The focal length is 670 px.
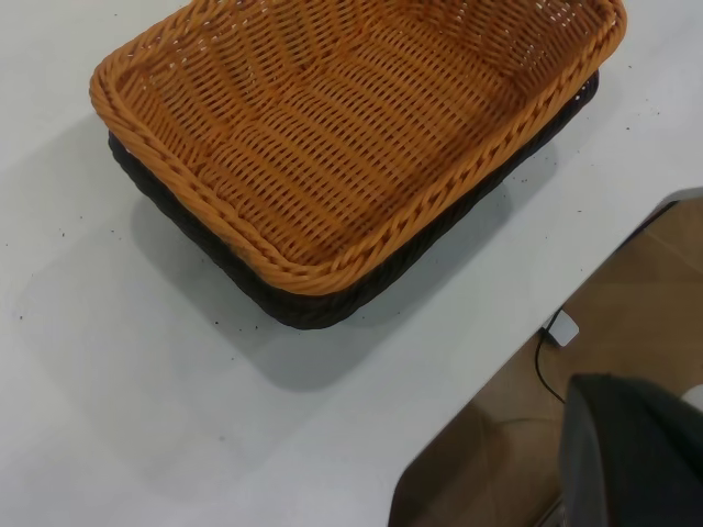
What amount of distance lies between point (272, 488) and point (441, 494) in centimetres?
70.8

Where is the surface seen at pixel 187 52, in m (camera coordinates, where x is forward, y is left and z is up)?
(0.432, 0.109, 0.140)

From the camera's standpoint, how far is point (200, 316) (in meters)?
0.480

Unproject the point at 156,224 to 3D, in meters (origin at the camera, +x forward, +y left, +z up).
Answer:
(0.510, 0.153, 0.035)

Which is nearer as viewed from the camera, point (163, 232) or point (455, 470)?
point (163, 232)

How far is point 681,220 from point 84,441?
48.56 inches

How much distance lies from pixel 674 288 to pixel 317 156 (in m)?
1.016

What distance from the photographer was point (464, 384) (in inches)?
18.58

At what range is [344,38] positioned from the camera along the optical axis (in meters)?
0.517

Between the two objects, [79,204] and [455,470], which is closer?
[79,204]

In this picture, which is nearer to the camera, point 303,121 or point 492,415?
point 303,121

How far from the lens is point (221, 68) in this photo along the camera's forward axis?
457 millimetres

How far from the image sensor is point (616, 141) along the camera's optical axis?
579mm

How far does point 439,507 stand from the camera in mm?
1069

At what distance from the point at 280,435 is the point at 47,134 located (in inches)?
12.09

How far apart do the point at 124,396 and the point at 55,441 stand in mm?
49

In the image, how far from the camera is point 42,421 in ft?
1.438

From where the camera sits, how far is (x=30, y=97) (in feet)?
1.820

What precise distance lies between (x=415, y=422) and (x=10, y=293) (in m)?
0.296

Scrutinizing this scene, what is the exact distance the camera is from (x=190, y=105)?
45.5cm

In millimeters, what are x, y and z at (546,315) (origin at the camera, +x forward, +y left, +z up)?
(501, -139, -33)
